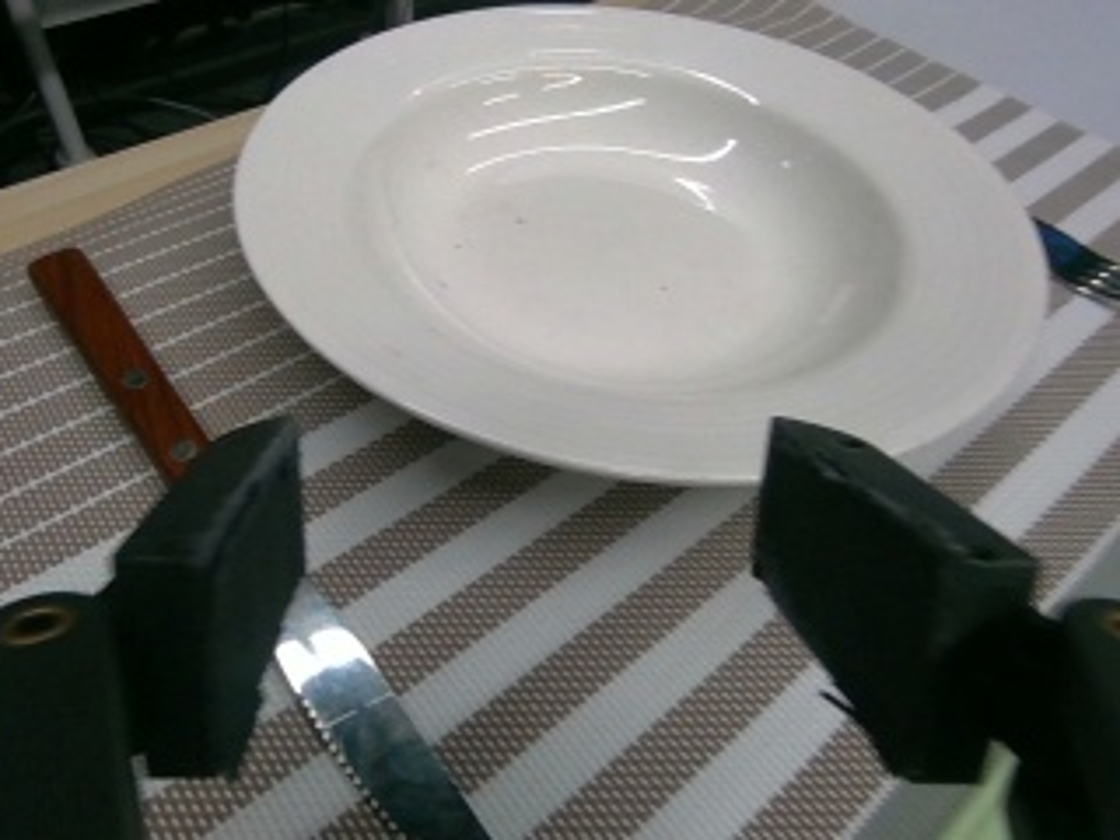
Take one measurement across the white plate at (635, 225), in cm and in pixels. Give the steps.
True span: about 19.7 cm
Edge pixels: (240, 161), (1038, 329)
Span in pixels = sqrt((1038 - 240)^2 + (329 - 161)^2) = 815 px
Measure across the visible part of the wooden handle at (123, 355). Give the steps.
True span: about 1.4 cm
Edge pixels: (96, 375), (142, 343)
Span in pixels = sqrt((142 - 96)^2 + (375 - 343)^2) = 56 px
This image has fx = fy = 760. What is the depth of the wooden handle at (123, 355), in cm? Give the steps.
Depth = focal length * true span / span in pixels = 760 * 1.4 / 56 = 19.0 cm
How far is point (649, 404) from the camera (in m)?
0.161
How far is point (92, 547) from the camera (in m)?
0.167
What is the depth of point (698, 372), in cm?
19.7
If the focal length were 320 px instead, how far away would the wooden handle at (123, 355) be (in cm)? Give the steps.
Depth = focal length * true span / span in pixels = 320 * 1.4 / 56 = 8.0 cm
